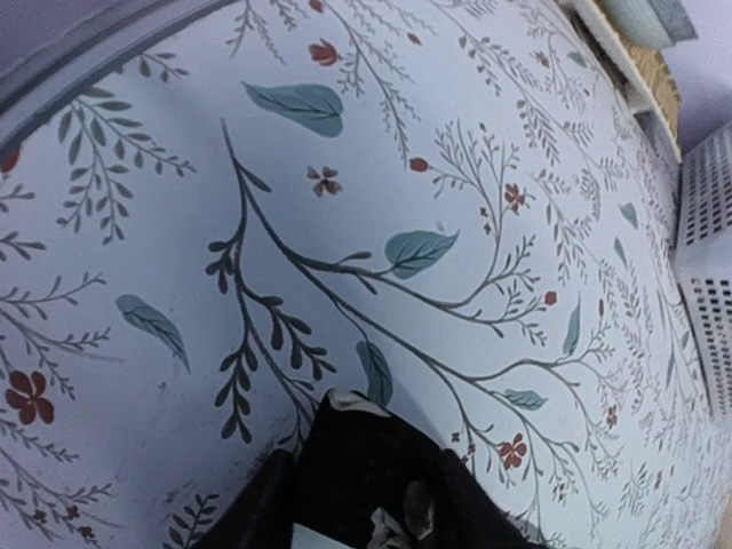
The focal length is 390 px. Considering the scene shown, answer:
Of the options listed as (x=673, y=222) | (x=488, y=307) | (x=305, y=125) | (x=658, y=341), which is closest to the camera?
(x=305, y=125)

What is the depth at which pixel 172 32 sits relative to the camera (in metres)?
0.098

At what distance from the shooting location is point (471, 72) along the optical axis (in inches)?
6.30

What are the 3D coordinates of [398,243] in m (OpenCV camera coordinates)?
(0.012, -0.008, 0.125)

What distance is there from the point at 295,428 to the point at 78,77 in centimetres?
11.9

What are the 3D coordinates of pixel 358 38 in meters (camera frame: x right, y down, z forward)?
(-0.001, -0.088, 0.132)

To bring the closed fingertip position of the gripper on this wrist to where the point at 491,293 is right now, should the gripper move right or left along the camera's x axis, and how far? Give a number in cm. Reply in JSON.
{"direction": "right", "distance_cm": 4.8}

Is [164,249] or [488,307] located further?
[488,307]

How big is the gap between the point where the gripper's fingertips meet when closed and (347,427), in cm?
1.2

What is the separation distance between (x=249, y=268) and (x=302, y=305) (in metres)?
0.018

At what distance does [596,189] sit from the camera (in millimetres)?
200

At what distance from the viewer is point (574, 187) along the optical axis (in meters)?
0.186

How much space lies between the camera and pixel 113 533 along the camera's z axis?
7.1 cm

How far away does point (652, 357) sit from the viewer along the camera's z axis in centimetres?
21.5

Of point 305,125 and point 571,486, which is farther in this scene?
point 571,486

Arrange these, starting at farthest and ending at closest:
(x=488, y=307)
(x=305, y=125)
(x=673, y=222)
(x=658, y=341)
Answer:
(x=673, y=222) > (x=658, y=341) > (x=488, y=307) > (x=305, y=125)

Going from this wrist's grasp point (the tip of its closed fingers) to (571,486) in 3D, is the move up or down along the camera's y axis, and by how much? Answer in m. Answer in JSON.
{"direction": "down", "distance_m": 0.057}

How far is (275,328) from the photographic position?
0.335 feet

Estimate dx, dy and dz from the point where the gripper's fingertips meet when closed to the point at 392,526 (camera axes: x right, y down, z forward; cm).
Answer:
(0.8, 1.6, -0.7)

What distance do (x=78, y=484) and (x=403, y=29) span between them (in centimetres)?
19.4

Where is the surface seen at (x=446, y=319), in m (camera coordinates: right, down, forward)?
(0.029, 0.017, 0.129)

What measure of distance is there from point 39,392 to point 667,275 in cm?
37.1

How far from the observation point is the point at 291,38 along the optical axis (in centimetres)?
11.8

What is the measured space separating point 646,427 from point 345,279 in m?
0.243

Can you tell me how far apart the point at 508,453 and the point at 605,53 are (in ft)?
1.107

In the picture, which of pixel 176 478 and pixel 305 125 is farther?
pixel 305 125

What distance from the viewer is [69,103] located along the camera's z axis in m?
0.081
